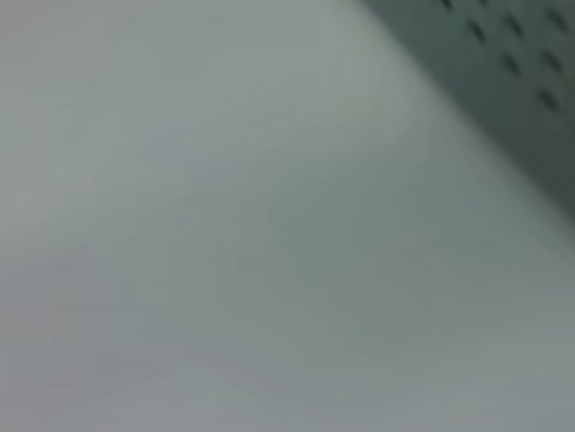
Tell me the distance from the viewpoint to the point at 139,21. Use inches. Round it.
12
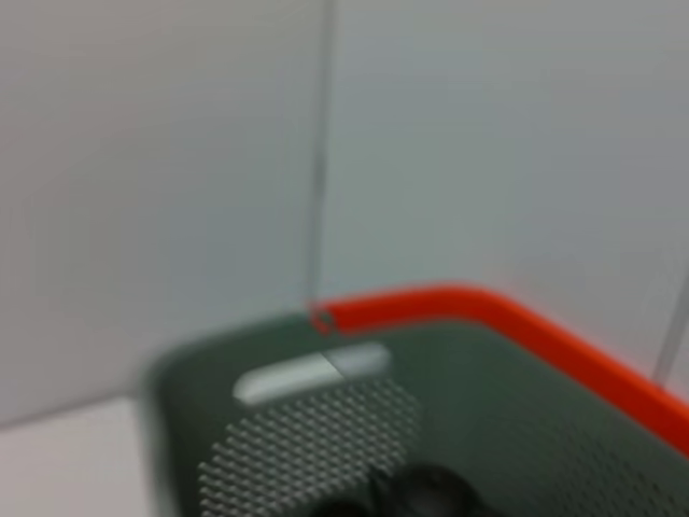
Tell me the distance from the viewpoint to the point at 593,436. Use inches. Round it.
16
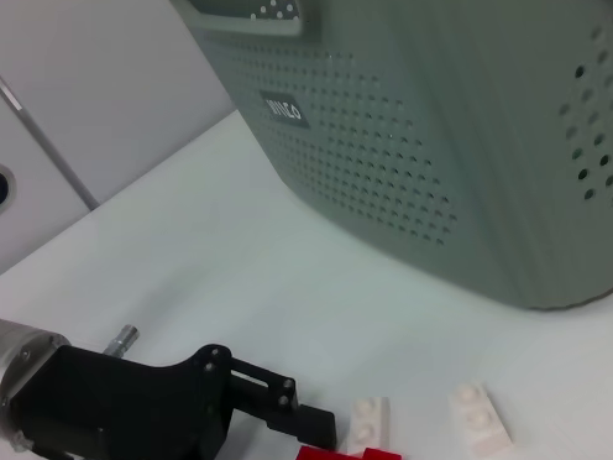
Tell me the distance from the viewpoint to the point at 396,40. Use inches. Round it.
11
